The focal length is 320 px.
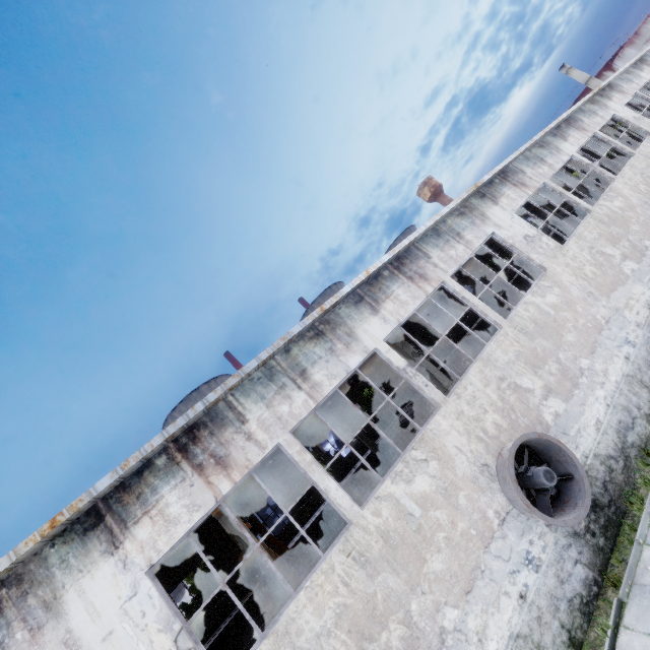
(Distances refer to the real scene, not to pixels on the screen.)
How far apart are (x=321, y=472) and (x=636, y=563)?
25.3ft

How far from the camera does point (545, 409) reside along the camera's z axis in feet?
33.2

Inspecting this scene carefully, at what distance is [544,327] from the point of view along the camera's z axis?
38.5ft

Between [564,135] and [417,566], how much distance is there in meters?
23.8

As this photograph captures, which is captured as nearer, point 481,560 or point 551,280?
point 481,560

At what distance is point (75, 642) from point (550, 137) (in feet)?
90.9

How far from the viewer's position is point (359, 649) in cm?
672

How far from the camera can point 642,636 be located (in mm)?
6570

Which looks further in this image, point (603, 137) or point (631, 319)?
point (603, 137)

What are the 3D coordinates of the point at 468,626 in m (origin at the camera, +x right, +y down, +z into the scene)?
(3.18, 6.66, 7.18)

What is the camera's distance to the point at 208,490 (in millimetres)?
7699

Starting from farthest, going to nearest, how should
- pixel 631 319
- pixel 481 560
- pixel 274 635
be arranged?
pixel 631 319, pixel 481 560, pixel 274 635

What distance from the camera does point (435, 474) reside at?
8.66 meters

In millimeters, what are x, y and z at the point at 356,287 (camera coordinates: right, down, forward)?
(1100, -1274, 11172)

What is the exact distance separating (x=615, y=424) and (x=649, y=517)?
282 centimetres

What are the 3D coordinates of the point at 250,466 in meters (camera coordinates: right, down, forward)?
(-1.86, 3.52, 8.08)

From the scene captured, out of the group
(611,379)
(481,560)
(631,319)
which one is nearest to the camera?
(481,560)

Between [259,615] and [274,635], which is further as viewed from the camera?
[259,615]

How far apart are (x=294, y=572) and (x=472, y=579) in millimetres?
5846

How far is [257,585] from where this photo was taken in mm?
10469

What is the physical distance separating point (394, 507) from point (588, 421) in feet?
22.8

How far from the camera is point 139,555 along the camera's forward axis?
273 inches

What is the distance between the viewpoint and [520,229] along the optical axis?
47.0 ft
